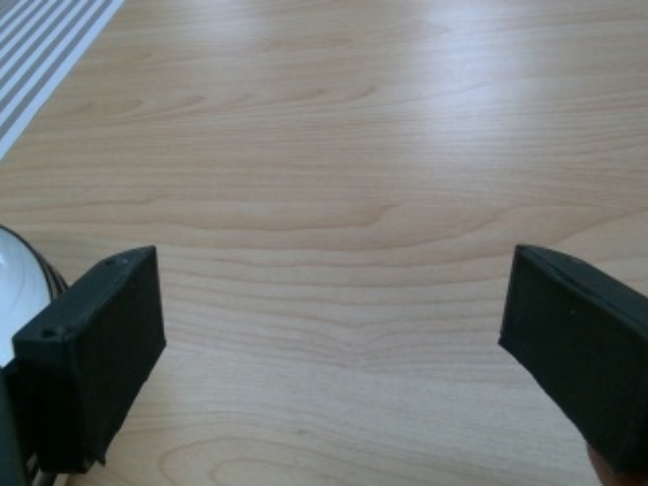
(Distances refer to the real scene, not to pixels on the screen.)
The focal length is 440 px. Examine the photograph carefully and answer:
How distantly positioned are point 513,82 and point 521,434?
7.70 inches

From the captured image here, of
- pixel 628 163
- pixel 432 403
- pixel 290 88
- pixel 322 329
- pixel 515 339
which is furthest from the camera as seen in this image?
pixel 290 88

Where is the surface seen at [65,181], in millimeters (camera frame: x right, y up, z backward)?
(-164, 39, -269)

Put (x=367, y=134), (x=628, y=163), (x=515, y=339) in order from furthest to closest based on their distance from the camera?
(x=367, y=134) → (x=628, y=163) → (x=515, y=339)

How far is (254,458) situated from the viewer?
0.521 feet

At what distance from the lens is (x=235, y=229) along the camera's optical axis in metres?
0.23

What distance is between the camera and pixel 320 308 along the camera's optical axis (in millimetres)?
192

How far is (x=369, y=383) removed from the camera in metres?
0.17

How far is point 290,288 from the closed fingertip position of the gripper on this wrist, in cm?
9.0

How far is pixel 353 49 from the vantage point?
1.006ft

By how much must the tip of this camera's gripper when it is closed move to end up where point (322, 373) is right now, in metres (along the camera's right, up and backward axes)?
(-0.002, -0.045, -0.061)

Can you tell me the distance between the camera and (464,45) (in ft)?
0.95

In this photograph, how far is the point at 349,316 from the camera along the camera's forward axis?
0.19m

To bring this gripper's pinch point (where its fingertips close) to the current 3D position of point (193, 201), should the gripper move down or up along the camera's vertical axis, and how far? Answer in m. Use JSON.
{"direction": "up", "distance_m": 0.030}

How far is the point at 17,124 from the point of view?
0.32m

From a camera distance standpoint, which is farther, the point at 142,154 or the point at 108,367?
the point at 142,154

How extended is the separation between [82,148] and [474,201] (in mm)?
251

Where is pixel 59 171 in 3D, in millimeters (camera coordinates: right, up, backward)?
(-173, 47, -277)

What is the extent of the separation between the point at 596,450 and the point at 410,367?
98mm

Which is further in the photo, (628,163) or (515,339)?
(628,163)

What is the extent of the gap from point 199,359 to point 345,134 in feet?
0.48

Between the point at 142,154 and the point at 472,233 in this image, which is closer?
the point at 472,233

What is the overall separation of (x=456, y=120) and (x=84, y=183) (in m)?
0.23

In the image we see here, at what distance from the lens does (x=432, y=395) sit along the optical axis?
165 mm

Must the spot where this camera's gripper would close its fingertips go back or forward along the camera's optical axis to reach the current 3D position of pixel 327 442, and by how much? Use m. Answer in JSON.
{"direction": "forward", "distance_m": 0.046}

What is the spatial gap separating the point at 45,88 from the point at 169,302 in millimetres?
262

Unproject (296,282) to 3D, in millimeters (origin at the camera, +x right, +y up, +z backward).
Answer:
(-13, -18, -201)
